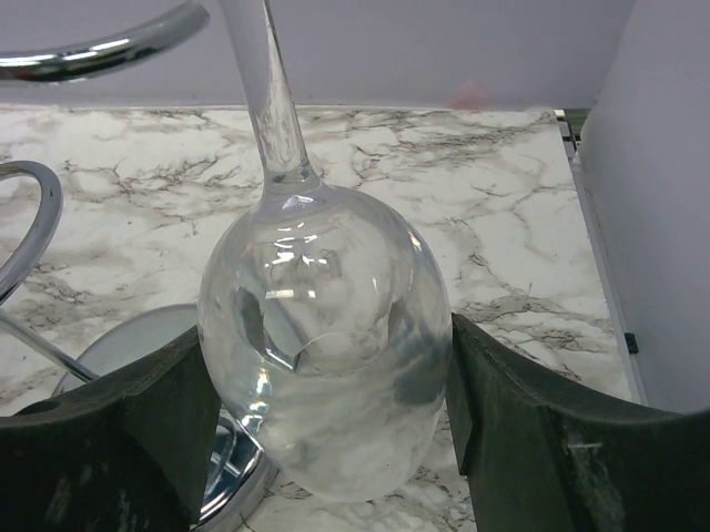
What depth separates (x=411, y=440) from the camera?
13.2 cm

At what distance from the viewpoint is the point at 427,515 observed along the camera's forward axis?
22.7 cm

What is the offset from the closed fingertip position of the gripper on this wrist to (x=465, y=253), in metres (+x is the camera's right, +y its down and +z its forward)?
(0.085, -0.031, 0.174)

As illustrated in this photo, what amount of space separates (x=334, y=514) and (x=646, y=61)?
382mm

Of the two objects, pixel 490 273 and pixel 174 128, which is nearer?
pixel 490 273

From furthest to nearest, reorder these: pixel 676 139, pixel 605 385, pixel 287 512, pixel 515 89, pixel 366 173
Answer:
pixel 515 89 > pixel 366 173 > pixel 676 139 > pixel 605 385 > pixel 287 512

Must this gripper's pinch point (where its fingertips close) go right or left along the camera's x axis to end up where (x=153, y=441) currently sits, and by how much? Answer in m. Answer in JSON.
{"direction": "left", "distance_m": 0.037}

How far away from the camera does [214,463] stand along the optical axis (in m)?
0.228

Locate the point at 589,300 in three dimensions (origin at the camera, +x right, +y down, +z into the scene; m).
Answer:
(0.157, 0.022, 0.294)

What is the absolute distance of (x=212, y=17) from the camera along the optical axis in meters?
0.381

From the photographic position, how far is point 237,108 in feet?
1.459

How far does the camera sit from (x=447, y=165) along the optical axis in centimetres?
37.8

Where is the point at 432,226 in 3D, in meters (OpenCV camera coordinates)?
(0.057, -0.033, 0.339)

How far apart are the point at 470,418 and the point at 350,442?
1.34 inches

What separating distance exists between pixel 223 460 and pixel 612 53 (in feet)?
1.438

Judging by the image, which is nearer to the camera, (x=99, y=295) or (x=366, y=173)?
(x=99, y=295)

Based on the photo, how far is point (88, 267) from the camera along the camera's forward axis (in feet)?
1.099

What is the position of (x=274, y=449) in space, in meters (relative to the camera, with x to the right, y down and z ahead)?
(-0.024, 0.051, 0.122)

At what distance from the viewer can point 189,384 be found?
0.109 m

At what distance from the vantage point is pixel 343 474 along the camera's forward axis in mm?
128

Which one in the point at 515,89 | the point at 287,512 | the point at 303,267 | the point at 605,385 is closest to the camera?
the point at 303,267

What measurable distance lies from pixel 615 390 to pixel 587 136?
0.897 feet

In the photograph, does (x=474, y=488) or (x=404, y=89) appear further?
(x=404, y=89)

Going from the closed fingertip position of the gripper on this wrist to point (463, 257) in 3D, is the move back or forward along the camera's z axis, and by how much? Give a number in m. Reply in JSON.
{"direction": "forward", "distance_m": 0.171}

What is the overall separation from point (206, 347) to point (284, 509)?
160 millimetres

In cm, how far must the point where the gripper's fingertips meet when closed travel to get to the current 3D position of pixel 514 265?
20.4

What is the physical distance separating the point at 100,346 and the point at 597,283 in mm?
332
